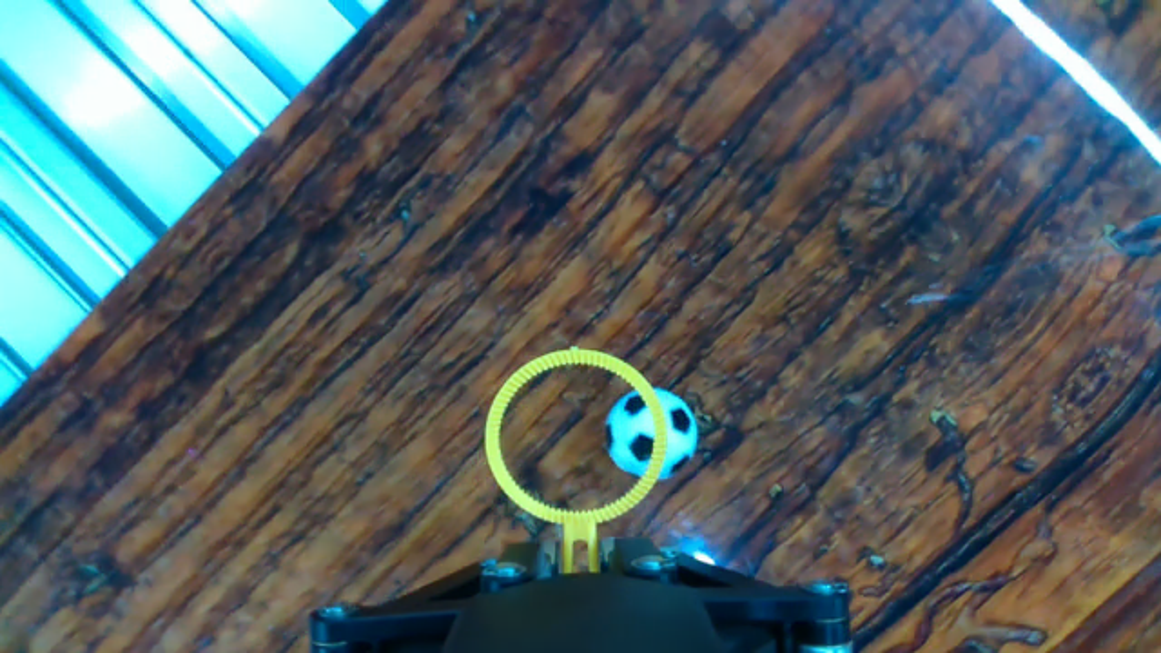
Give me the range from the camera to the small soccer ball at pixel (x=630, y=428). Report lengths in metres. 0.300
